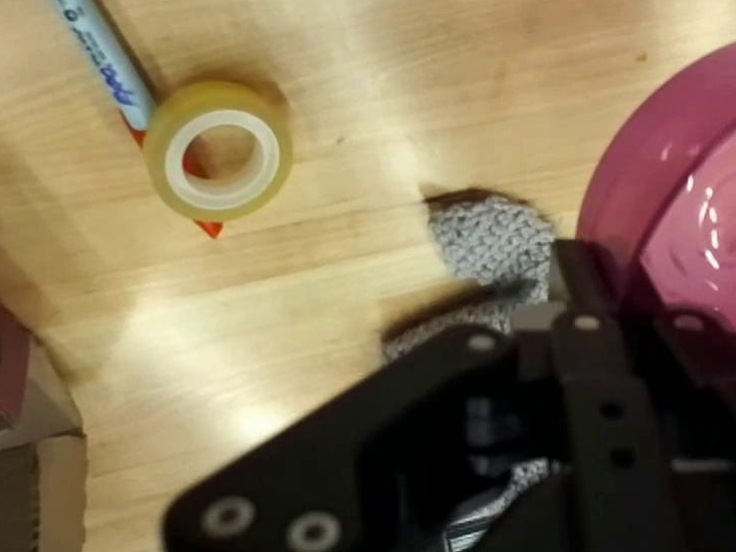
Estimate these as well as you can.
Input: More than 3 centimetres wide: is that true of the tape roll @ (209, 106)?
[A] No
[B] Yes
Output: [B] Yes
